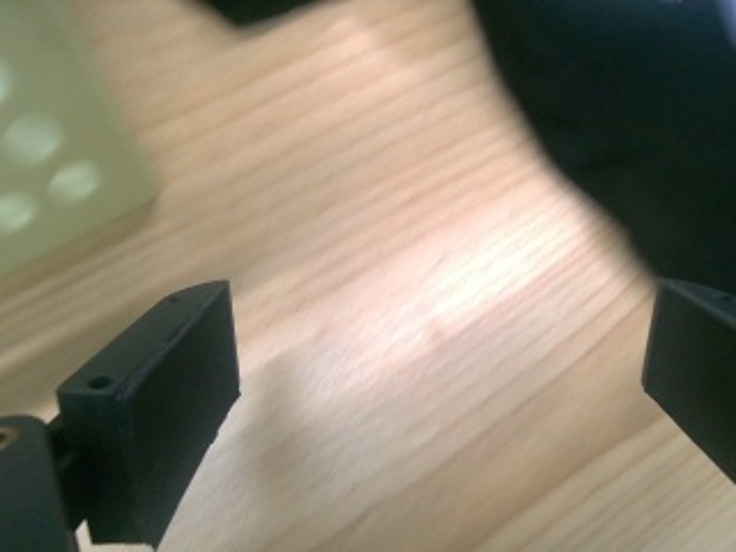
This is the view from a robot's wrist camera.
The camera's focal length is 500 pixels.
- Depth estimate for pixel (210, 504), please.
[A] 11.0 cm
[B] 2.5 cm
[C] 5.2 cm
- A
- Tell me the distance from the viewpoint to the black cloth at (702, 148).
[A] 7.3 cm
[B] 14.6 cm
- B
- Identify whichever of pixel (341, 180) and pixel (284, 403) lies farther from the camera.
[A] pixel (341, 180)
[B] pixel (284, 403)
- A
